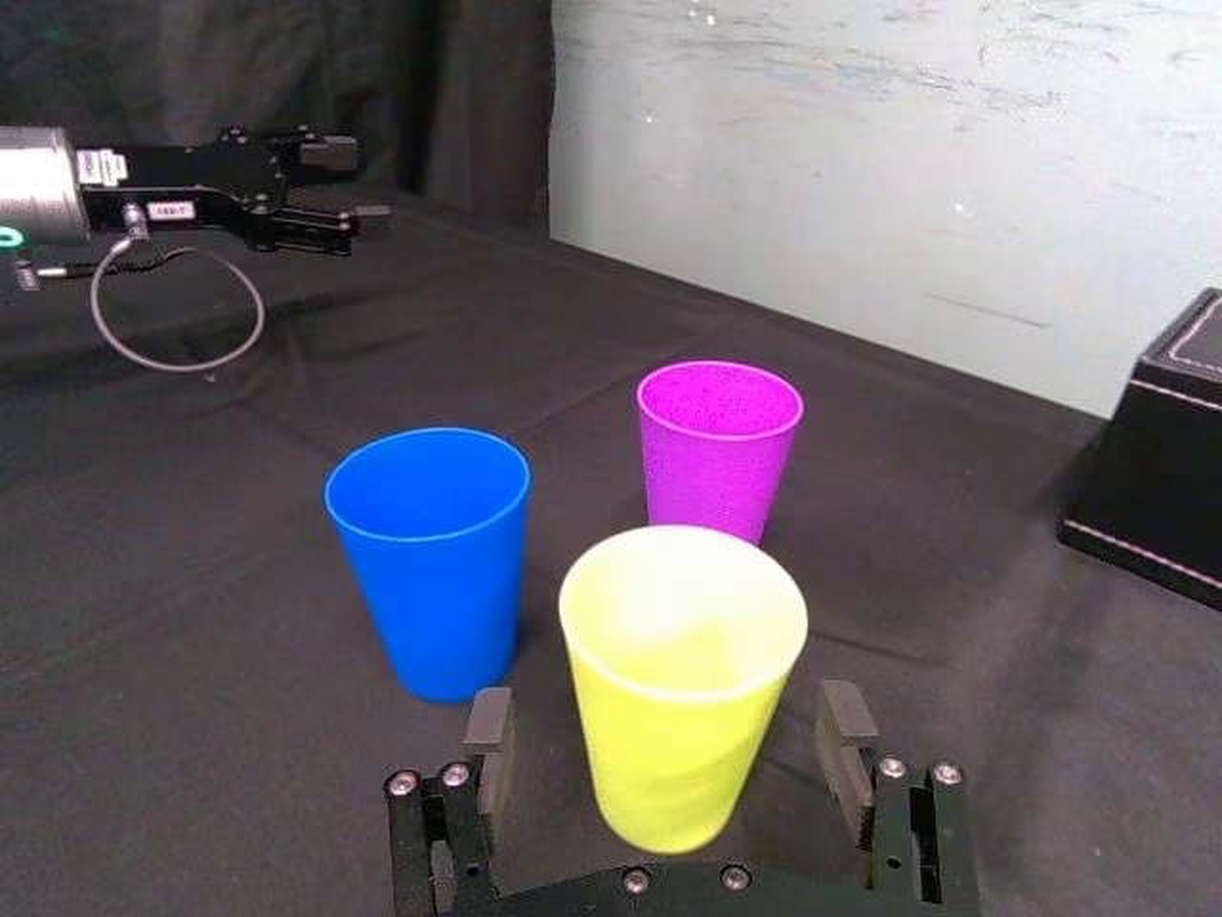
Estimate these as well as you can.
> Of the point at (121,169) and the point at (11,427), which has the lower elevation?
the point at (11,427)
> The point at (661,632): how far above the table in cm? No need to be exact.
roughly 5 cm
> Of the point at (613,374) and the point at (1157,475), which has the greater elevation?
the point at (1157,475)
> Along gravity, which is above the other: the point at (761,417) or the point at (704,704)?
the point at (704,704)
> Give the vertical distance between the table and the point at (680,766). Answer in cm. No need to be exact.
roughly 6 cm
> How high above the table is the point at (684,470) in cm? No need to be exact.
roughly 6 cm
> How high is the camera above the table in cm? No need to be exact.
roughly 22 cm
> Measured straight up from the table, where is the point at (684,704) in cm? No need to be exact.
roughly 8 cm
